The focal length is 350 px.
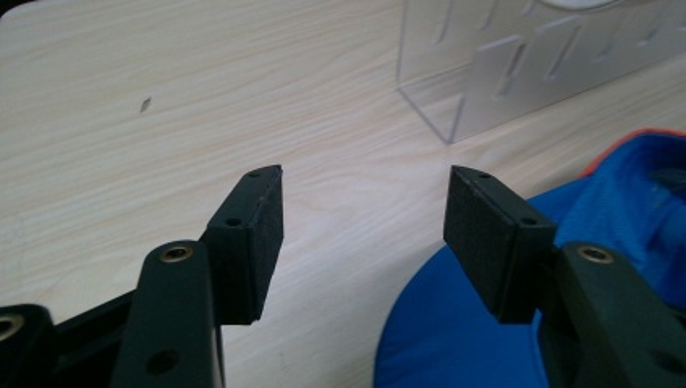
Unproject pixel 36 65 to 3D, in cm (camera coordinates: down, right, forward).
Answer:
(-10.4, -24.8, 28.2)

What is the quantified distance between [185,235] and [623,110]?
288 millimetres

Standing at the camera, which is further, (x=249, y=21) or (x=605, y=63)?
(x=249, y=21)

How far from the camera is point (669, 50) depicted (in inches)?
9.97

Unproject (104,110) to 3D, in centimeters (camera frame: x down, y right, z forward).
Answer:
(-6.0, -17.0, 24.8)

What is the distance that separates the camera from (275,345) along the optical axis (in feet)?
0.509

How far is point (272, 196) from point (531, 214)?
6.2 cm

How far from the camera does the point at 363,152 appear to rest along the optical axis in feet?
0.716

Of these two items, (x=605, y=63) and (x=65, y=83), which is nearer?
(x=605, y=63)

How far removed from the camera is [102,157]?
8.76 inches

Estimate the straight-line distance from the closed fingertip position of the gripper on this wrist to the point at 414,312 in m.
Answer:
0.055

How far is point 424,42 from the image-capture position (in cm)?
23.0

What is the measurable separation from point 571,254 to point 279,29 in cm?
29.8

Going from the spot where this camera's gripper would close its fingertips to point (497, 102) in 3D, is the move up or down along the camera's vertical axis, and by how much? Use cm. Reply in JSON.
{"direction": "up", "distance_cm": 5.5}

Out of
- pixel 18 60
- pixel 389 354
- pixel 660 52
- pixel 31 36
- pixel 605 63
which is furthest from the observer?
pixel 31 36

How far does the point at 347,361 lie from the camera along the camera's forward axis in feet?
0.495

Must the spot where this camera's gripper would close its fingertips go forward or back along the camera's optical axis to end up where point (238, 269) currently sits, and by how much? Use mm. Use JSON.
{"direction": "back", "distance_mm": 36}

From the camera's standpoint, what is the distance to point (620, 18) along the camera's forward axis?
0.640 ft

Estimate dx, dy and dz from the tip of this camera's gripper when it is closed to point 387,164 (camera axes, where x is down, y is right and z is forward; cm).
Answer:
(-2.0, 1.7, 10.1)

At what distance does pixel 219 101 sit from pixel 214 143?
4.2 centimetres

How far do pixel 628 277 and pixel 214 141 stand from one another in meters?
0.219

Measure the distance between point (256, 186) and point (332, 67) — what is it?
0.202m

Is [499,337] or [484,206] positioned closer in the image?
[484,206]

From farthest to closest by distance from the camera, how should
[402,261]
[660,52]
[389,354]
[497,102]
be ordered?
[660,52], [497,102], [402,261], [389,354]

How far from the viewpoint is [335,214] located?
7.61 inches

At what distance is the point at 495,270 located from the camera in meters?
0.080

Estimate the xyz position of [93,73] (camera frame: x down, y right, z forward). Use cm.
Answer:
(-9.5, -19.7, 27.4)
